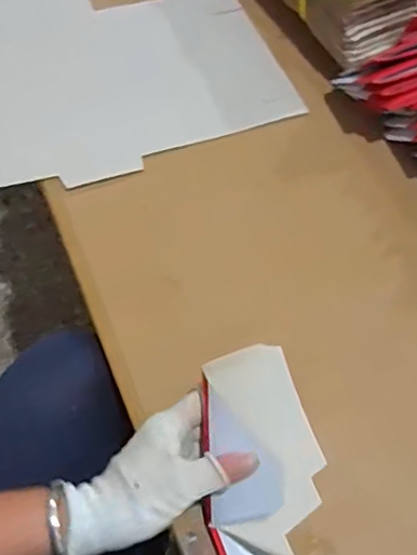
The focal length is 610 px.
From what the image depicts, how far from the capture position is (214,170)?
657mm

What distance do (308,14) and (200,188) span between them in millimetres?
261

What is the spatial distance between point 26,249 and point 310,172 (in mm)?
962

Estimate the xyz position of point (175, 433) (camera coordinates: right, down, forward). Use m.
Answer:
(-0.022, 0.110, 0.438)

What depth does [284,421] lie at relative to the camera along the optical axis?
48.9 cm

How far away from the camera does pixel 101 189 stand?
0.642 m

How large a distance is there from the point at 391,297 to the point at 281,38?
0.392 metres

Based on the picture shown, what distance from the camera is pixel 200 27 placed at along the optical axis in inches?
30.72

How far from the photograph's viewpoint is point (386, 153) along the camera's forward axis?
665 mm

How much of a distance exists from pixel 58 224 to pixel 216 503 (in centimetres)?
32.2

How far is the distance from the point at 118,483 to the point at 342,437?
0.633 feet

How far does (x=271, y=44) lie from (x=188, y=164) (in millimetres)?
227

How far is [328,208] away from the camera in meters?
0.631

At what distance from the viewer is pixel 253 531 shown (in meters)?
0.453

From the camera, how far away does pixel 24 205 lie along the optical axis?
154.6 cm

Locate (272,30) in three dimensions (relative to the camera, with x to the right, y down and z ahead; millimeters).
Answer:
(86, -322, 777)

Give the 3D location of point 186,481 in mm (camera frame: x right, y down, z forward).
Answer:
(-14, 137, 419)

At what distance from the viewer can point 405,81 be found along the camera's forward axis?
0.614m
